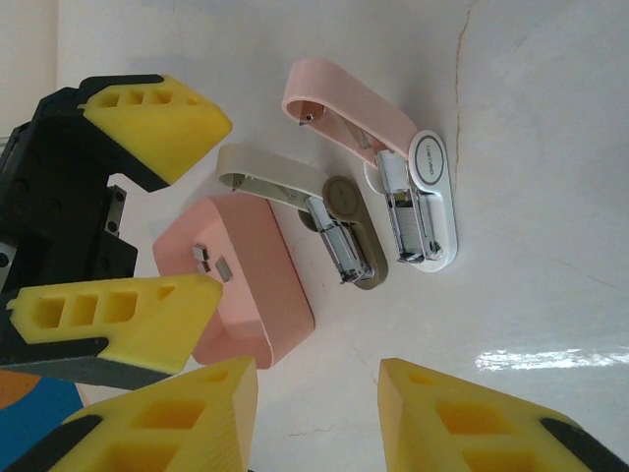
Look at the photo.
From the look of it, the pink-and-white stapler at 413,188 is 165 mm from the camera.
Looking through the camera, the staples at 222,269 are about 362 mm away.
Measured point to point, the pink tray at 266,306 and the pink-and-white stapler at 413,188 are 134 mm apart.
Point 255,79 sits 257 mm from the camera.
Depth-wise, of the beige-olive stapler at 334,221 and point 540,369, the nearer is point 540,369.
When point 498,253 and the pink tray at 266,306 are compared by distance to the camera, the closer is point 498,253.
In this photo, of point 597,173 and point 506,183, the more distant one is point 506,183.
